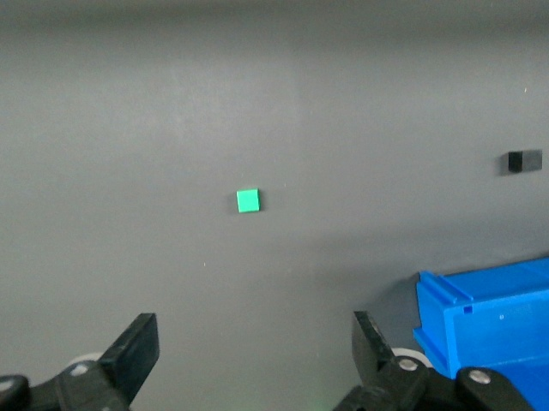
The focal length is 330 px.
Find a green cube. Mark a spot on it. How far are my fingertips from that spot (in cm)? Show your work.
Where the fingertips would meet: at (256, 334), depth ~ 16.4 cm
Green cube: at (247, 201), depth ~ 60.0 cm
Forward = object depth - fingertip depth = 60.0 - 16.4 = 43.6 cm
Right of the fingertips ~ -4.3 cm
Down from the fingertips ~ -7.6 cm
Distance = sqrt(forward**2 + right**2 + down**2) = sqrt(43.6**2 + (-4.3)**2 + (-7.6)**2) = 44.5 cm
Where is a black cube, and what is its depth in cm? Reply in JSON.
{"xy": [523, 162], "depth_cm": 58.9}
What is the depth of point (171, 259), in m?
0.62
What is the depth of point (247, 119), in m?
0.59
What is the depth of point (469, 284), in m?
0.56
